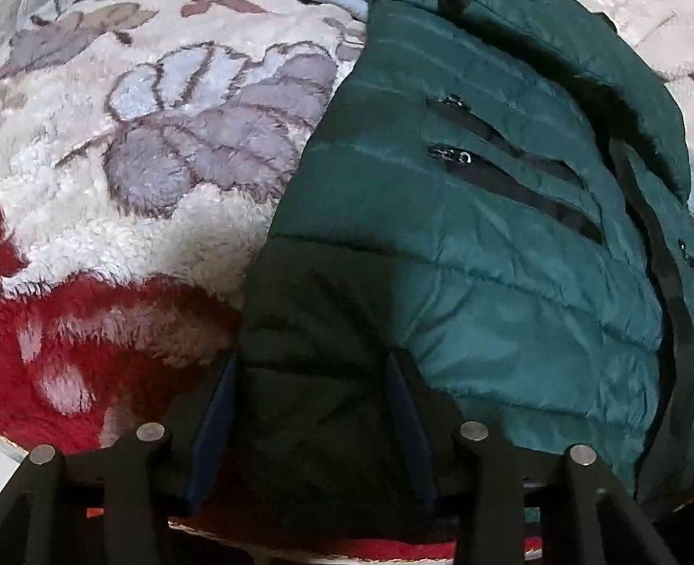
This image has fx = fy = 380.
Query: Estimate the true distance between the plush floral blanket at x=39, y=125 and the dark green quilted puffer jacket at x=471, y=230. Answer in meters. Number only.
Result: 0.204
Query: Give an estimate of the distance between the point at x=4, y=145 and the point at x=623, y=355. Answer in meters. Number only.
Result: 0.323
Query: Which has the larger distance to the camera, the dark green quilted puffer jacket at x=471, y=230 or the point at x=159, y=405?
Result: dark green quilted puffer jacket at x=471, y=230
